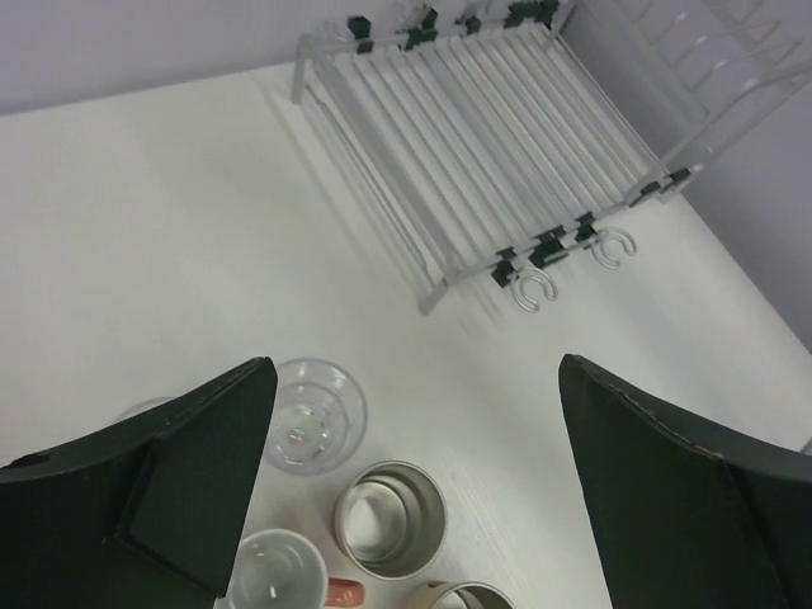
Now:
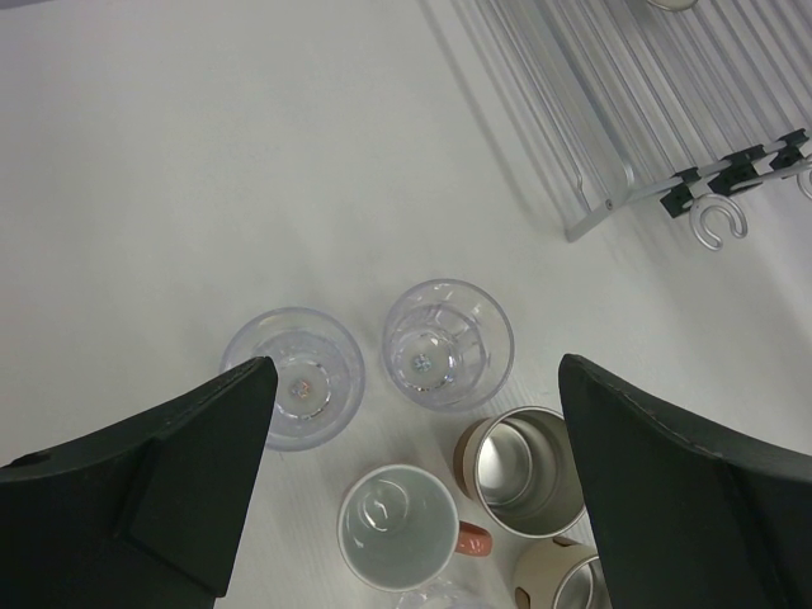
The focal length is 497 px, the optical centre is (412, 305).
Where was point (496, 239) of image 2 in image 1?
[358, 318]
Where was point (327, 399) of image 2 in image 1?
hidden
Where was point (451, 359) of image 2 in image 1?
[323, 430]
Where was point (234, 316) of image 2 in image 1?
[109, 414]
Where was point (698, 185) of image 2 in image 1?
[517, 260]
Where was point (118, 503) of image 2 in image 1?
on the gripper
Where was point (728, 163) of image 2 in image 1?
[538, 241]
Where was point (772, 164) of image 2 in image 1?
[576, 238]
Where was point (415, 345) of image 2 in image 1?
[289, 420]
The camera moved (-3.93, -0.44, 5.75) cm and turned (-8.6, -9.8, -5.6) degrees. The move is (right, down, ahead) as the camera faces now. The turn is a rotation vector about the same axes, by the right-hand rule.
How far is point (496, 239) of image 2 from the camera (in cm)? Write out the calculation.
Same point in image 1: (358, 318)
Lens distortion: small
Corrected for the turn = (358, 318) rotated by (8.6, 9.8, 5.6) degrees = (446, 242)
Parallax in x = 446 - 496 = -50 px
Pixels from centre = 446 - 412 = 34 px
Depth = (focal length × move right - pixels from centre × move ahead) / parallax = (497 × (-3.93) - 34 × 5.75) / (-50) = (-1953.21 - 195.5) / (-50) = -2148.71 / (-50) = 43.0 cm
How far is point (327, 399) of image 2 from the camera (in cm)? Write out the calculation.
Same point in image 1: hidden, so can't triangulate
Depth ≈ 37.1 cm
